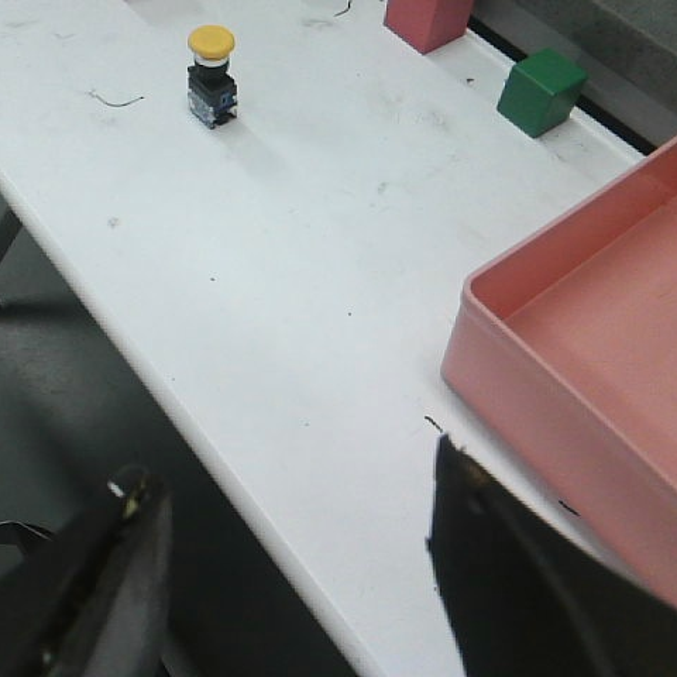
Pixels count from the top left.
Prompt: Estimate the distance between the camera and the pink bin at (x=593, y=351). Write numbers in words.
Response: five hundred millimetres

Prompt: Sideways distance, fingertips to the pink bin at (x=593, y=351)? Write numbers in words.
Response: right two hundred sixteen millimetres

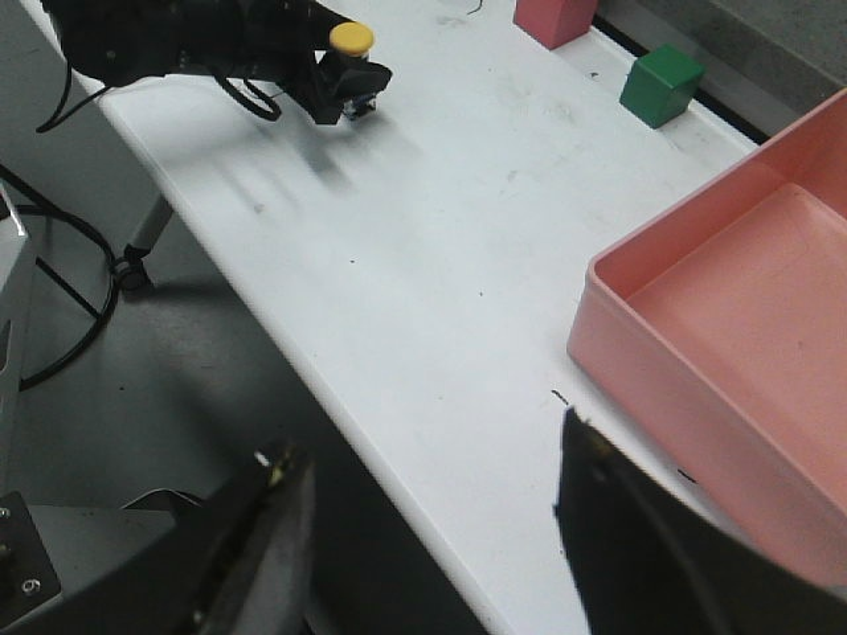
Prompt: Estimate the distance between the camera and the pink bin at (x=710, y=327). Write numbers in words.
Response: five hundred millimetres

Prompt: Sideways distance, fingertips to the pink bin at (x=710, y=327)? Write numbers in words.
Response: right two hundred sixteen millimetres

